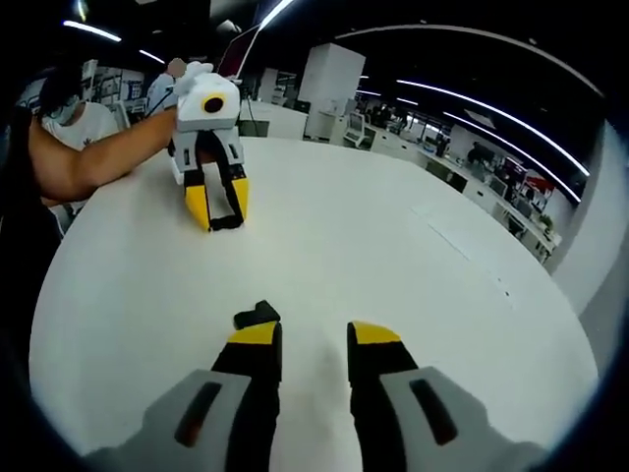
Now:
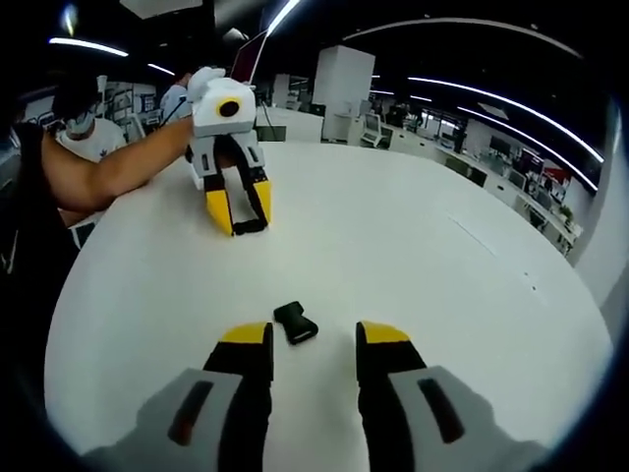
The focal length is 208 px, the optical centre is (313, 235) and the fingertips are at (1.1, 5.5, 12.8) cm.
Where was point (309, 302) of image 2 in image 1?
[284, 302]
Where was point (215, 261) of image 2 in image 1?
[192, 257]
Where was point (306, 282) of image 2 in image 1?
[281, 282]
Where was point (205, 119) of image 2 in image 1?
[190, 114]
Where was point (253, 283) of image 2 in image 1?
[228, 281]
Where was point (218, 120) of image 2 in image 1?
[202, 115]
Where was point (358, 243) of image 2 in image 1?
[334, 244]
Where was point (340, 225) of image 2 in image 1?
[317, 225]
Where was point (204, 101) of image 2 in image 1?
[190, 96]
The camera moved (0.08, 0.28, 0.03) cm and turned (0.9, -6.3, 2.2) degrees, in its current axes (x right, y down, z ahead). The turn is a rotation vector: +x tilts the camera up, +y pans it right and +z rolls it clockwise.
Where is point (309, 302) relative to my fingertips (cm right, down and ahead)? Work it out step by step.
In image 1: (284, 302)
Lens distortion: small
With the camera's turn undone = (284, 302) rotated by (-0.9, 6.3, -2.2) degrees = (310, 306)
Shift in y = 306 − 302 = 4 px, too small to triangulate
Depth by eye ≈ 15.2 cm
Right of the camera ≈ -0.3 cm
Down from the camera ≈ 5.1 cm
Offset = (right, down, depth) − fingertips = (-0.3, 5.1, 15.2) − (1.1, 5.5, 12.8) = (-1.4, -0.4, 2.4) cm
If I closed now, would that point be between the fingertips? no
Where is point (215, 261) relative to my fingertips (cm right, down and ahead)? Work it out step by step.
In image 1: (192, 257)
Lens distortion: too large to triangulate
Depth by eye ≈ 17.3 cm
Right of the camera ≈ -8.8 cm
Down from the camera ≈ 2.3 cm
Offset = (right, down, depth) − fingertips = (-8.8, 2.3, 17.3) − (1.1, 5.5, 12.8) = (-9.9, -3.2, 4.5) cm
If I closed now, would that point be between the fingertips? no
